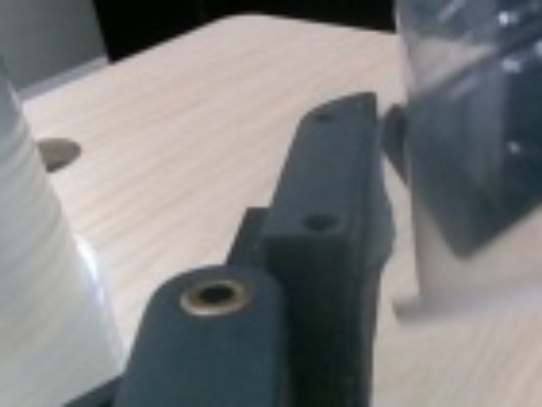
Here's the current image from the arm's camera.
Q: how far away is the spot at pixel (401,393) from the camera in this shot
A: It's about 28.1 cm away.
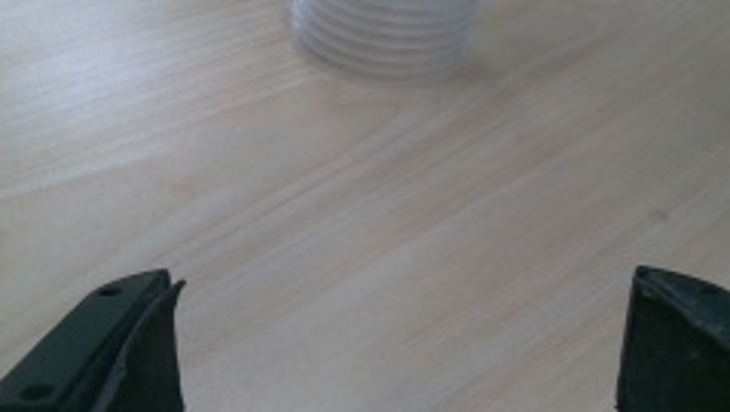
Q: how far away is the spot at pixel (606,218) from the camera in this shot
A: It's about 21.6 cm away.
